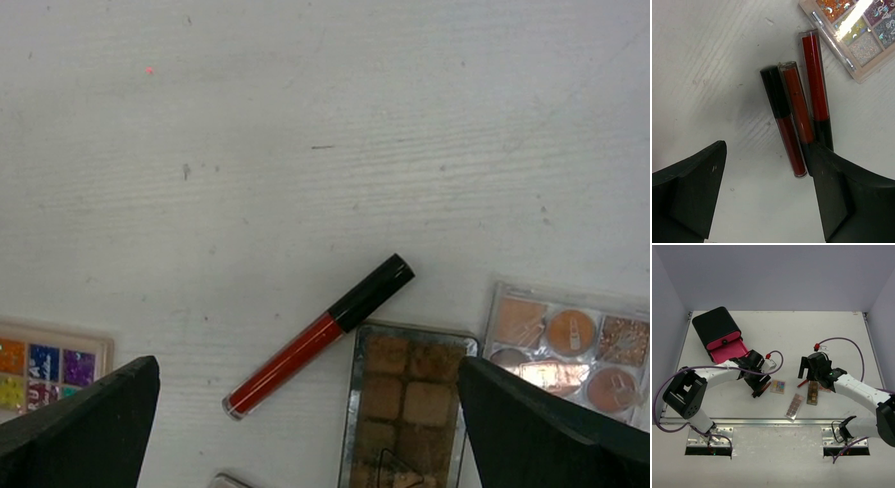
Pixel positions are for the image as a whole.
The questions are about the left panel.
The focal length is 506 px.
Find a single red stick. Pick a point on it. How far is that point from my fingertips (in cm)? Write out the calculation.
Where the fingertips would meet: pixel (304, 375), depth: about 14.9 cm
Single red stick: pixel (318, 334), depth: about 21.8 cm
Forward = object depth - fingertip depth = 21.8 - 14.9 = 6.9 cm
Right of the fingertips: about 0.5 cm
Down from the fingertips: about -0.7 cm
Distance = sqrt(forward^2 + right^2 + down^2) = sqrt(6.9^2 + 0.5^2 + (-0.7)^2) = 7.0 cm
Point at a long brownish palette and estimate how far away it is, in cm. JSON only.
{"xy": [397, 460], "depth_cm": 22.3}
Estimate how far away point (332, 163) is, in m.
0.218
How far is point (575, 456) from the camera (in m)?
0.084
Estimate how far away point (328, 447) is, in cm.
23.2
